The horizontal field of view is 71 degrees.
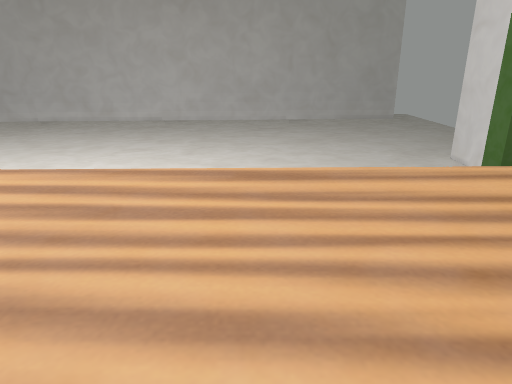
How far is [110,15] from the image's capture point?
694.3 centimetres

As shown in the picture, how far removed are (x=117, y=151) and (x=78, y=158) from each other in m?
0.50

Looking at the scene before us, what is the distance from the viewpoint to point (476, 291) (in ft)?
0.58

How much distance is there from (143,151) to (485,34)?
3.96 meters

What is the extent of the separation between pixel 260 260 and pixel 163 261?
5.7 centimetres

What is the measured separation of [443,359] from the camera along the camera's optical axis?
0.14 meters

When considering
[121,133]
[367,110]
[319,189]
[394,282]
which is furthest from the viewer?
[367,110]

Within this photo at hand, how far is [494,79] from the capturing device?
3.30 metres

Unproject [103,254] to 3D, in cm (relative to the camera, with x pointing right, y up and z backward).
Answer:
(-9.3, -3.8, -21.8)

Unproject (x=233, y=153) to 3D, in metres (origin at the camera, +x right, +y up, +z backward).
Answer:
(-0.280, 0.479, -4.432)

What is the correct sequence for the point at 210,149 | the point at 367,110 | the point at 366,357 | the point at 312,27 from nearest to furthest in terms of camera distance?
the point at 366,357 → the point at 210,149 → the point at 312,27 → the point at 367,110

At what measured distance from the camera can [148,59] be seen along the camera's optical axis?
23.602ft

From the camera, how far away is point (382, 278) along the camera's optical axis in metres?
0.19

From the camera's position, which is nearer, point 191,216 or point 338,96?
point 191,216

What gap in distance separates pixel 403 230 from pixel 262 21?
749.9 centimetres

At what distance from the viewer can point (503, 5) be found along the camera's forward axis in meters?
3.17

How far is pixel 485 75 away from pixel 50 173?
13.256ft

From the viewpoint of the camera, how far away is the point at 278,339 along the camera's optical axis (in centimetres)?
14.8

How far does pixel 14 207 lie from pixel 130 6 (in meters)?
7.83

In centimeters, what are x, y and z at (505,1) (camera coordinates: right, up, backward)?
(220.1, 168.0, -314.3)

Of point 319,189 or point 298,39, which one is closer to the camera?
point 319,189

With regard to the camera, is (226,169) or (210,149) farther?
(210,149)

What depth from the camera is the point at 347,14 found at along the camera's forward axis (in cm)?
690.2
